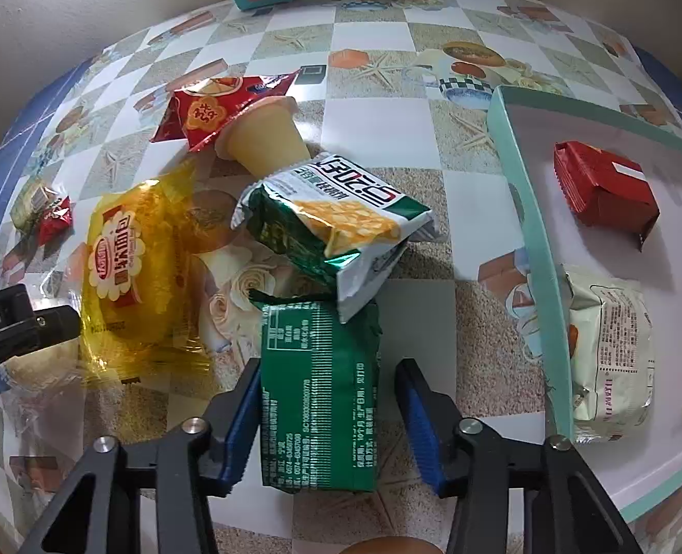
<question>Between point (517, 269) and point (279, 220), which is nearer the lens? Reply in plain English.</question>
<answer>Point (279, 220).</answer>
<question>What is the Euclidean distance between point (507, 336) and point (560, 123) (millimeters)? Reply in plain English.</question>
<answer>That's roughly 144 millimetres.</answer>
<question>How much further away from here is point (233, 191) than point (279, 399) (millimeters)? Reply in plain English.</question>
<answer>Looks like 68 millimetres.</answer>
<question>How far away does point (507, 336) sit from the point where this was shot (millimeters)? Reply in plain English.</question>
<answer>127 millimetres or so.</answer>
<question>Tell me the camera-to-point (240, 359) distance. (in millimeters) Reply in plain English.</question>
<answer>Estimated at 134 millimetres.</answer>
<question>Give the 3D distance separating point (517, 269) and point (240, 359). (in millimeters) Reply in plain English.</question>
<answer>Looks like 136 millimetres.</answer>
